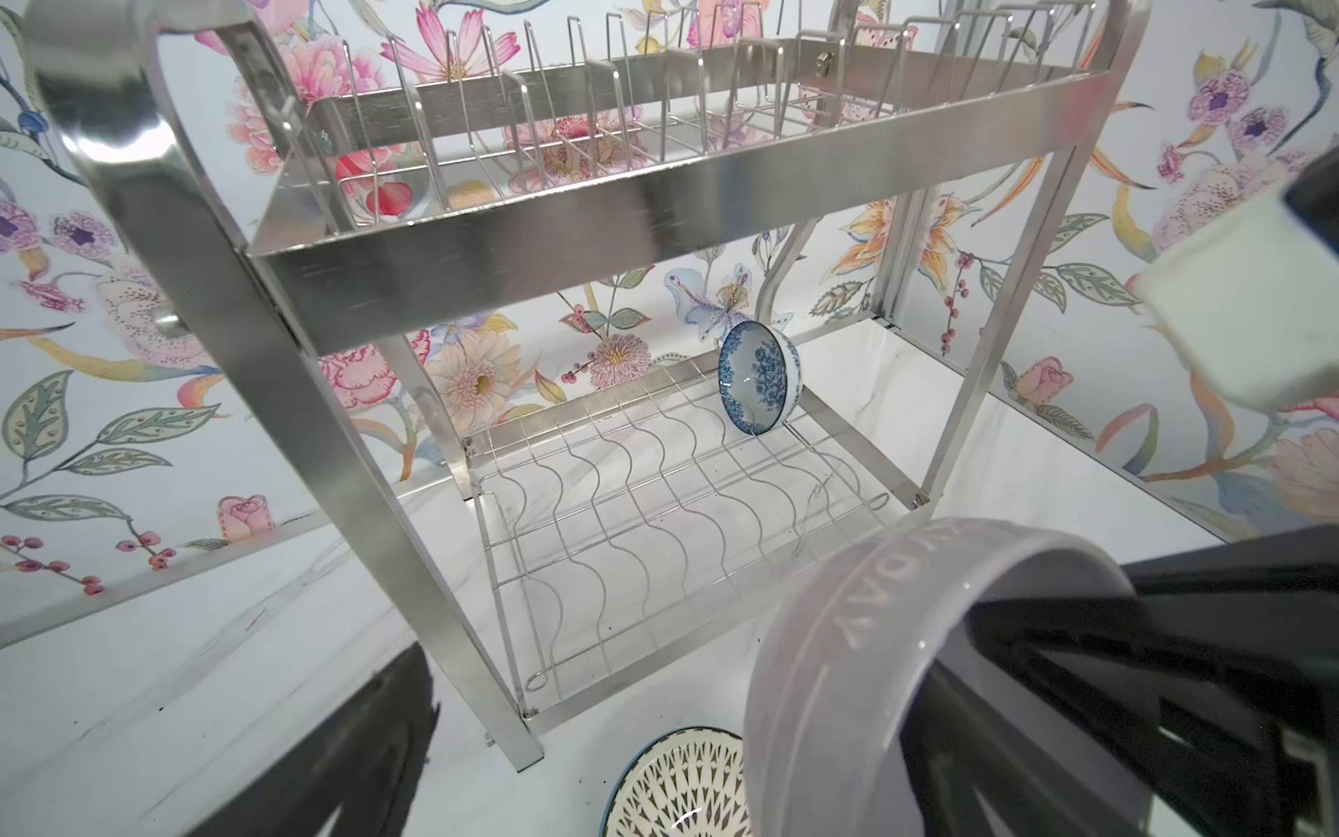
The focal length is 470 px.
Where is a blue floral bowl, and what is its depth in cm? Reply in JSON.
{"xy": [759, 377], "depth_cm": 56.8}
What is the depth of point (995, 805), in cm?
6.7
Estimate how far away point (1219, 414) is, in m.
0.482
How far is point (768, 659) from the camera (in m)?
0.111
